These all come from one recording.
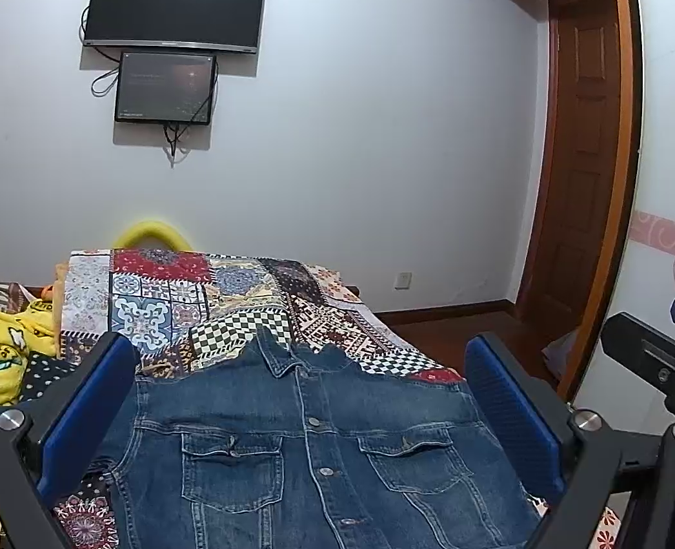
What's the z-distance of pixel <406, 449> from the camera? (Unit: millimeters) 496 mm
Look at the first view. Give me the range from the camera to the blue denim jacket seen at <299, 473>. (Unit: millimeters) 433 mm
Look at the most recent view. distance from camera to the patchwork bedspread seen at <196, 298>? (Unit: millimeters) 844 mm
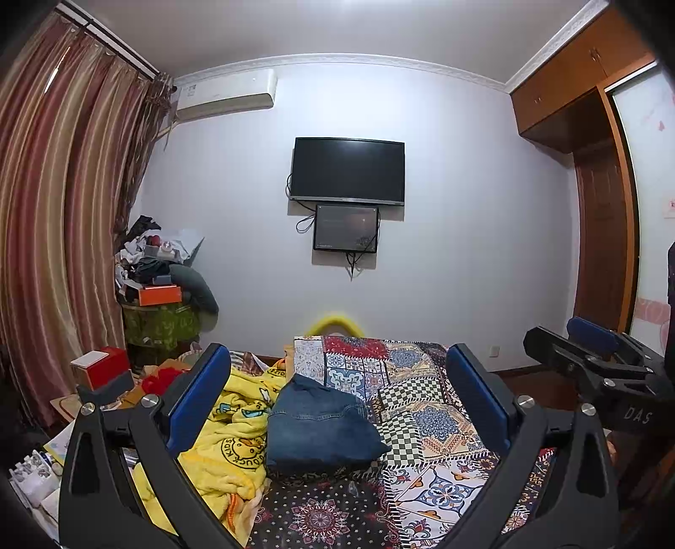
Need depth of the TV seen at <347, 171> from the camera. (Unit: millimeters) 1571 mm
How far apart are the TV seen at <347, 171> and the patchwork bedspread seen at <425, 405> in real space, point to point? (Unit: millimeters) 1400 mm
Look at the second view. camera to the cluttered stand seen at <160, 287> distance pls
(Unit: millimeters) 1238 mm
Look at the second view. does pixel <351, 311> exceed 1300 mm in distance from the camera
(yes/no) yes
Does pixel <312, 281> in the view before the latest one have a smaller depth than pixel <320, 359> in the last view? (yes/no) no
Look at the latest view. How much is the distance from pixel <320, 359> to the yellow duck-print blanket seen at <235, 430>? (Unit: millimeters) 392 mm
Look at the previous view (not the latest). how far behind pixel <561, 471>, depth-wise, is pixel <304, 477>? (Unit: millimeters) 355 mm
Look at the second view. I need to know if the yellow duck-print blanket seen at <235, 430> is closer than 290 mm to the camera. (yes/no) no
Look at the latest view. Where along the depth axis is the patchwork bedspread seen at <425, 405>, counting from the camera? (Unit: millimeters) 616 mm
